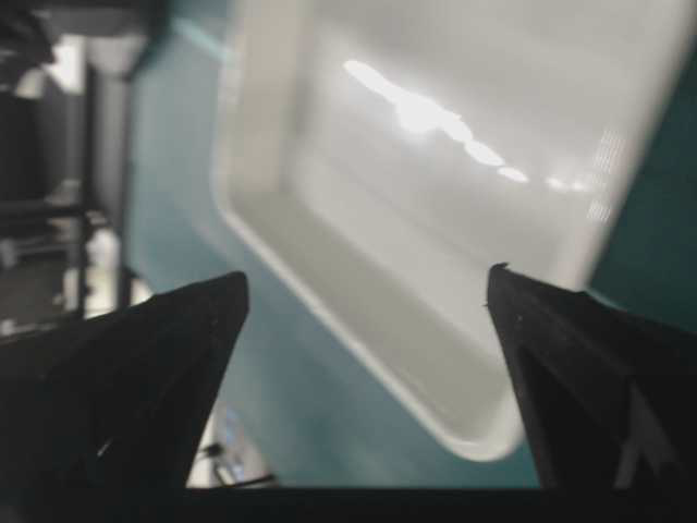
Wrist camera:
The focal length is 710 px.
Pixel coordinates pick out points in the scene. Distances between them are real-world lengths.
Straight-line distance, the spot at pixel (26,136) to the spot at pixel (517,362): 82.3 inches.
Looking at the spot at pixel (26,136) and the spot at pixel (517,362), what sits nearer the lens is the spot at pixel (517,362).
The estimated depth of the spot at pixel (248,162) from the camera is 17.9 inches.
